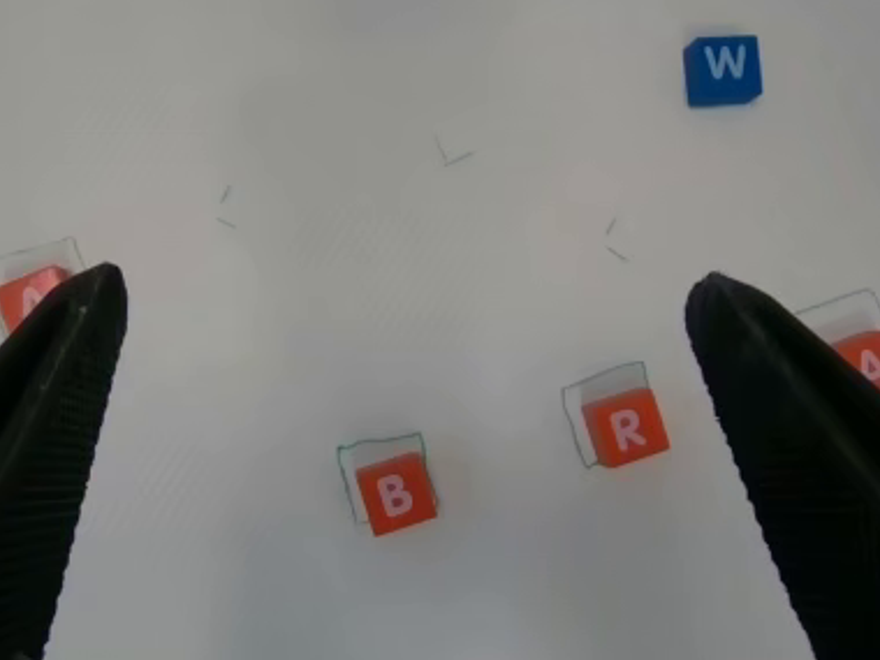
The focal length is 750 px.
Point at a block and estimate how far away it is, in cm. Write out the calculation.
Location: (723, 66)
Opposite edges: (687, 74), (760, 68)
Size in pixels = √((760 − 687)² + (74 − 68)²) = 73 px
Physical size ≈ 3.4 cm
Depth = focal length × physical size ÷ size in pixels = 750 × 3.4 ÷ 73 = 34.9 cm
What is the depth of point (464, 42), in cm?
36.0
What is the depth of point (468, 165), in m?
0.36
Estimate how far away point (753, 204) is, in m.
0.36
